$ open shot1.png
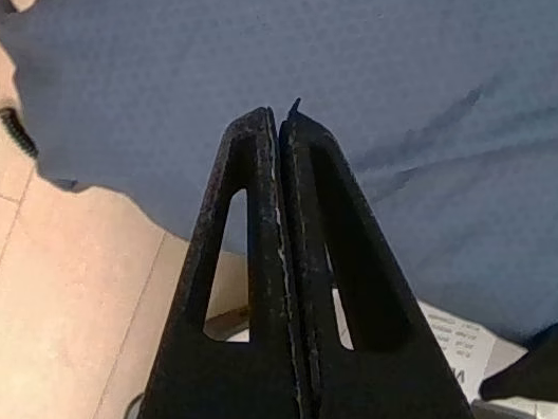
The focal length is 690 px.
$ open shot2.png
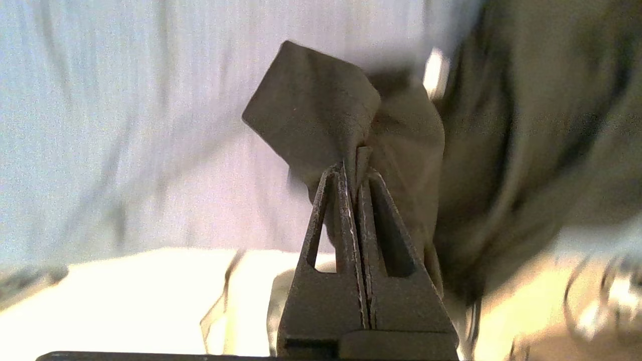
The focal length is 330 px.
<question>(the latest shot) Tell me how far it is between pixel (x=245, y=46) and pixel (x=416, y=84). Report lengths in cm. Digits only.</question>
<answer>12.1</answer>
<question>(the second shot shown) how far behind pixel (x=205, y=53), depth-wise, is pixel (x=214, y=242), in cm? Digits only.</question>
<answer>6.1</answer>
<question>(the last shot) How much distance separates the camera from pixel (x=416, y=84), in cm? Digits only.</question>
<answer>23.3</answer>
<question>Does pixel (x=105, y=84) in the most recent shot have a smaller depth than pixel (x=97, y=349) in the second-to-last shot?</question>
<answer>Yes</answer>
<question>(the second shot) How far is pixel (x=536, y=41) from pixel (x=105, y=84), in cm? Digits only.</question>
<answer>30.2</answer>
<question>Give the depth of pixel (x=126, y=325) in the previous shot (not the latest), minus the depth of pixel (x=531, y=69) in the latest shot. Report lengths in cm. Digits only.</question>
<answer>77.3</answer>
